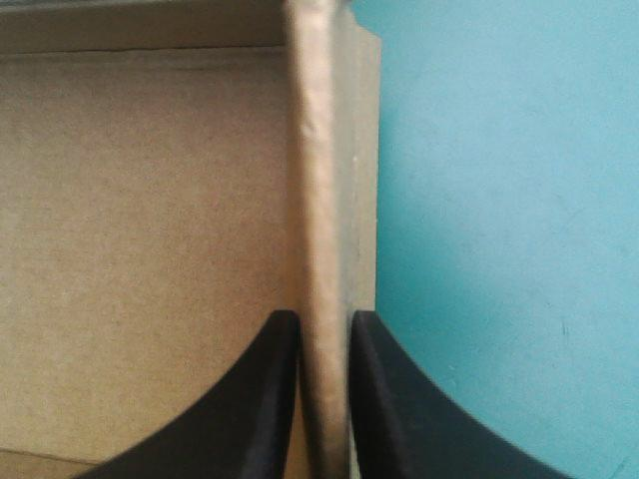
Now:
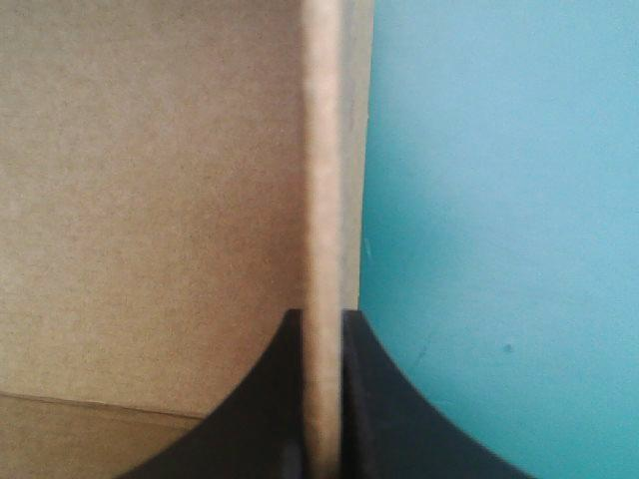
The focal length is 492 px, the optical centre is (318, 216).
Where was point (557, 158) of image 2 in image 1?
out of view
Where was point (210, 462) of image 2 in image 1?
on the gripper
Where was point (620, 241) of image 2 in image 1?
out of view
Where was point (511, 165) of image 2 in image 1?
out of view
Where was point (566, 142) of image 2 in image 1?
out of view
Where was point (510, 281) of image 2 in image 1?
out of view
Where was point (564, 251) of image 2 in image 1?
out of view
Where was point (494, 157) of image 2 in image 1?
out of view
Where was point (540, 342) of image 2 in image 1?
out of view
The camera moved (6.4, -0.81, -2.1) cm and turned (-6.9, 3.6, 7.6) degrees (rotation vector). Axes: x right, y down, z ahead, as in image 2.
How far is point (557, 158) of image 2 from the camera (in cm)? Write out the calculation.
In image 1: out of view, so can't triangulate
Depth by eye ≈ 20.8 cm
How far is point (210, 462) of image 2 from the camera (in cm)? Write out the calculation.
In image 1: it moves with the camera, so can't triangulate
Depth by eye ≈ 6.2 cm
